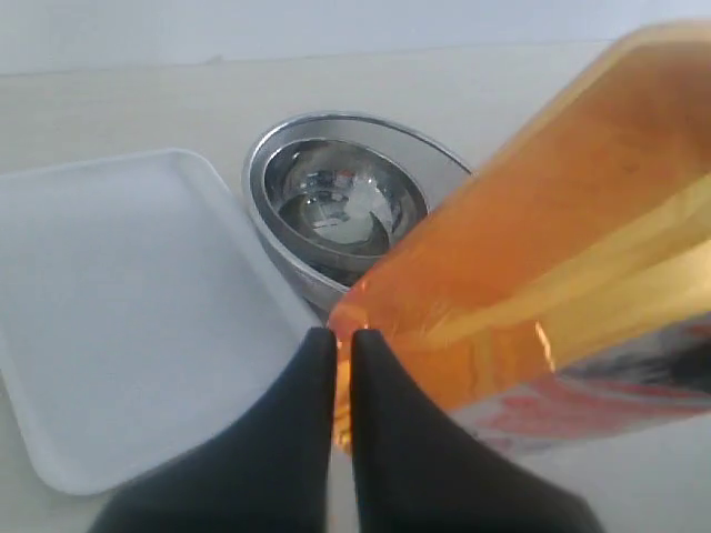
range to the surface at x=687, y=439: 0.436 m
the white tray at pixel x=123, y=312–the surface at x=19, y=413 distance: 0.089 m
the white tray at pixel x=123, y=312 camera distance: 0.389 m
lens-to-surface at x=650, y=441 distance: 0.426 m
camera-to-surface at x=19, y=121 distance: 0.500 m
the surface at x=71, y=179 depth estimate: 0.465 m
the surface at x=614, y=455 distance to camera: 0.408 m
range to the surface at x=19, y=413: 0.323 m
